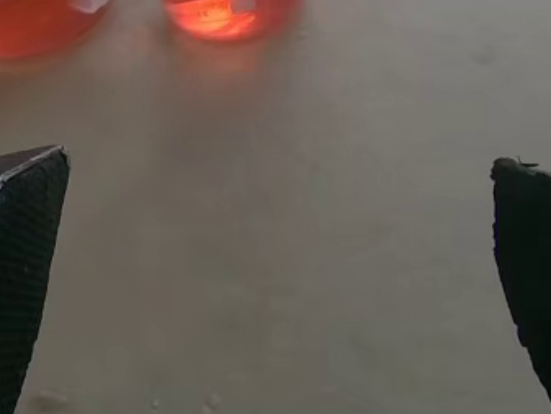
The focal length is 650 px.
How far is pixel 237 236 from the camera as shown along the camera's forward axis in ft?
0.664

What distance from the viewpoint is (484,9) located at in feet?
0.806

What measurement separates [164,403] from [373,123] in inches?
4.42

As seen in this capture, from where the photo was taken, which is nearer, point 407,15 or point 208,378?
point 208,378

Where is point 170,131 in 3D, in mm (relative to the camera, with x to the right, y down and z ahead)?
(-38, -27, 231)

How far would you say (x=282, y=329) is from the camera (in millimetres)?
183

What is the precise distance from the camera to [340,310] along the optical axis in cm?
18.5

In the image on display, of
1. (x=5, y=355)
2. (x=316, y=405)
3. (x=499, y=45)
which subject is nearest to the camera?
(x=5, y=355)

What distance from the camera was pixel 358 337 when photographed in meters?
0.179

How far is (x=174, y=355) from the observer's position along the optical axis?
0.182 m

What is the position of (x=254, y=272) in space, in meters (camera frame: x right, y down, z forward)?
(-0.007, 0.019, 0.194)

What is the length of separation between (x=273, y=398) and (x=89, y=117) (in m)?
0.128

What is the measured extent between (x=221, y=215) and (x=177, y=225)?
15 mm

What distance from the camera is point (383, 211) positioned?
202mm

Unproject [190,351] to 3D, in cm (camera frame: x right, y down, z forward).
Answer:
(-2.4, 4.0, 18.2)

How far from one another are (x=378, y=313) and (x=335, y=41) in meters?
0.112

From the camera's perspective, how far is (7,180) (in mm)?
75

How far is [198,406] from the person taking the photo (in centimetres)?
17.3

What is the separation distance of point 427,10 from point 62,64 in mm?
147

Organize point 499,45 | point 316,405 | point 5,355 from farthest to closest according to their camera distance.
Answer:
point 499,45
point 316,405
point 5,355

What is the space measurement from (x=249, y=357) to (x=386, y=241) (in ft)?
0.172

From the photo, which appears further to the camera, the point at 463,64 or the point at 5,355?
the point at 463,64

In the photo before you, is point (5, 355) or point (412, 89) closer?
point (5, 355)
